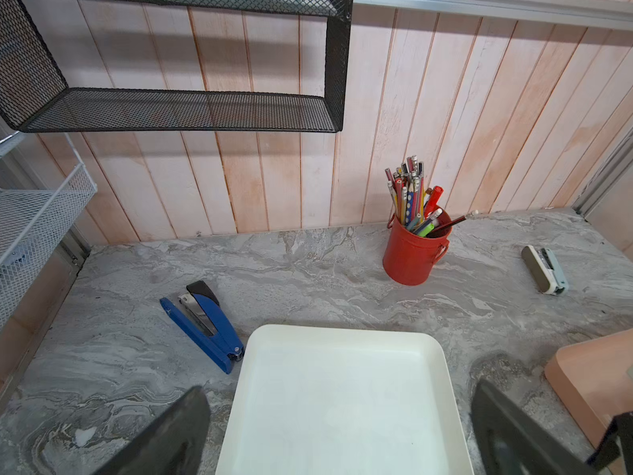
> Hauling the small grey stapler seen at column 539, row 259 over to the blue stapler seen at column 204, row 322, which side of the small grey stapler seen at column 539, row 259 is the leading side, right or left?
left
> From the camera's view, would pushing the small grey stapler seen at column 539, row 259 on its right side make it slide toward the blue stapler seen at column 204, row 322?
yes
